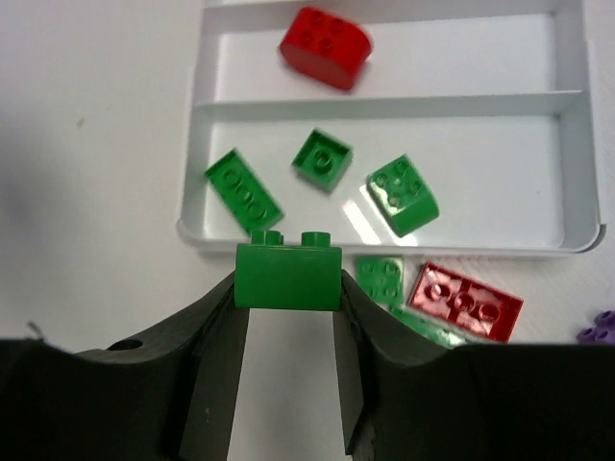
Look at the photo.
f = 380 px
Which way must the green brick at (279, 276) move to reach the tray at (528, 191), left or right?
right
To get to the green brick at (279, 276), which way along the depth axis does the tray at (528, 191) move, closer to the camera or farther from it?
closer
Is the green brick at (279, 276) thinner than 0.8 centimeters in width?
Nope
